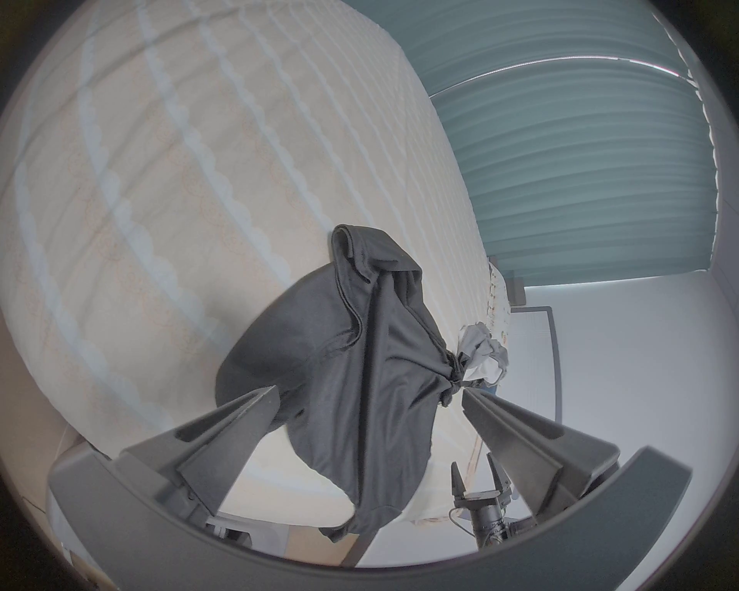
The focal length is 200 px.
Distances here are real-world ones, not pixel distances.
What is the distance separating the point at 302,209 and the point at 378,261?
0.10m

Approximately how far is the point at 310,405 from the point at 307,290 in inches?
4.27

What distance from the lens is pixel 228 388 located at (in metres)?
0.12

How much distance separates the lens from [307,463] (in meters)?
0.16

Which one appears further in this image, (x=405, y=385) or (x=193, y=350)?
(x=405, y=385)

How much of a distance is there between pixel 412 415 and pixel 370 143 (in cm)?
47.9

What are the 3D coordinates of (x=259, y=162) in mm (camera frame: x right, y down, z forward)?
(-101, -123, 150)

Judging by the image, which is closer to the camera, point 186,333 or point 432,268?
point 186,333

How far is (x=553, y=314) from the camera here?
117.4 centimetres

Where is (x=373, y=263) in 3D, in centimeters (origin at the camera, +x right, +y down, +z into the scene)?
(0.6, -3.7, 23.1)

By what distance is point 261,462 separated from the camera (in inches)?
5.12

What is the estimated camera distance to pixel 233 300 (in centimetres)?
13.6

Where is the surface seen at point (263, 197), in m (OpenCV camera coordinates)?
(-0.094, -0.088, 0.156)

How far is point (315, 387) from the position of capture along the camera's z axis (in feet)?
0.58

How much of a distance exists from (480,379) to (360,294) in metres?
0.53

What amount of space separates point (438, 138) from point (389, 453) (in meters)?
1.05

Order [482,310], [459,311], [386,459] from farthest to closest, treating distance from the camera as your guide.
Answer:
1. [482,310]
2. [459,311]
3. [386,459]

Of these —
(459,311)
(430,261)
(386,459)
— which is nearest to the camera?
(386,459)

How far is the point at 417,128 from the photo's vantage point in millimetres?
489

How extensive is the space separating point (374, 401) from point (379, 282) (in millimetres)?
151

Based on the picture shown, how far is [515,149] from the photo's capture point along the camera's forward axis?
946 millimetres

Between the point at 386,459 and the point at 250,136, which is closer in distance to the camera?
the point at 250,136

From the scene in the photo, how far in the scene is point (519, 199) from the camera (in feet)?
3.77
